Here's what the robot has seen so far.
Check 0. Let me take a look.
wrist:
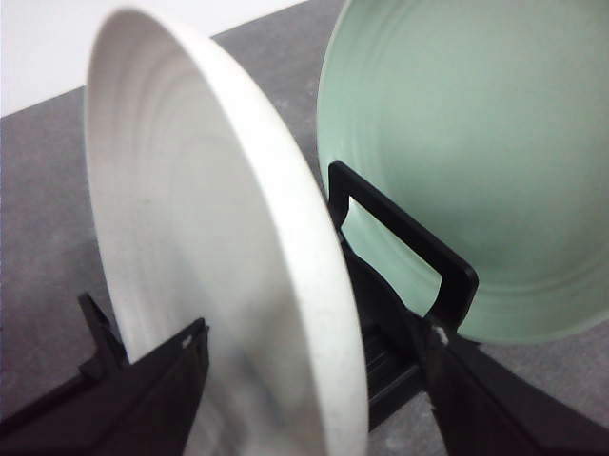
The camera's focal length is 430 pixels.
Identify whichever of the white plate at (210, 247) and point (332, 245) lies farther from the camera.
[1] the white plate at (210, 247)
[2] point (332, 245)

1

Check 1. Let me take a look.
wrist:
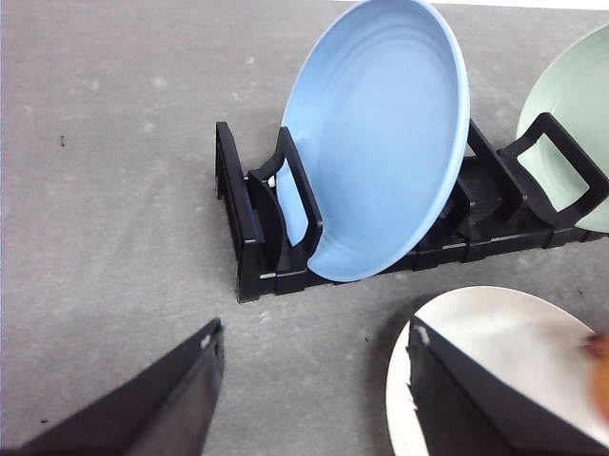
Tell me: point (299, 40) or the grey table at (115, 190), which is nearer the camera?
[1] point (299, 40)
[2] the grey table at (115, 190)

2

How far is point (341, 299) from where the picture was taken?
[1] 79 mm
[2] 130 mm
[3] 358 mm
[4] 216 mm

3

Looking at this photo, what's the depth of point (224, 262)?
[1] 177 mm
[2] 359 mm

2

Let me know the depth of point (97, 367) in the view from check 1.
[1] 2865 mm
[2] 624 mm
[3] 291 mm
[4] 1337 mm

3

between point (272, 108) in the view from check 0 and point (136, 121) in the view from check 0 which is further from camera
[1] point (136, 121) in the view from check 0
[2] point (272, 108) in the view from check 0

1

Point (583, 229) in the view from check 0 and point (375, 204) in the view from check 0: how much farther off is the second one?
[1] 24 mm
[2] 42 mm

2

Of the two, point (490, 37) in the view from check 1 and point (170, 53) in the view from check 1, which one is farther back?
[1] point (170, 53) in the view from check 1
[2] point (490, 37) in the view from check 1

2

